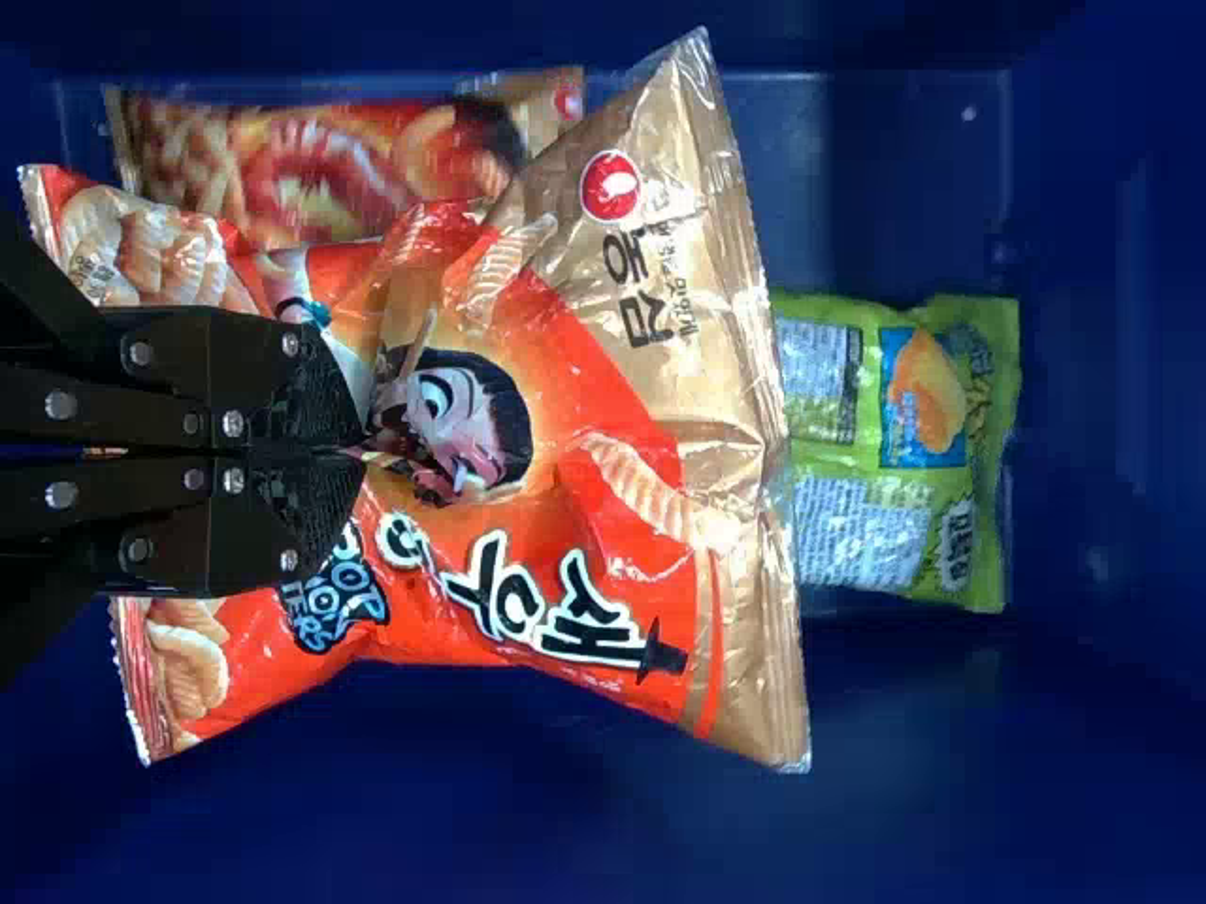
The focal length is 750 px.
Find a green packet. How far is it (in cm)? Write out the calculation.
Location: (901, 396)
Edge pixels: (888, 589), (896, 310)
Apparent size = √((896 - 888)² + (589 - 310)²) = 279 px
True size ≈ 14.0 cm
Distance from the camera = focal length × true size / apparent size = 750 × 14.0 / 279 = 37.6 cm
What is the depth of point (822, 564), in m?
0.365
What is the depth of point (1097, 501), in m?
0.361
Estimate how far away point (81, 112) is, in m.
0.333
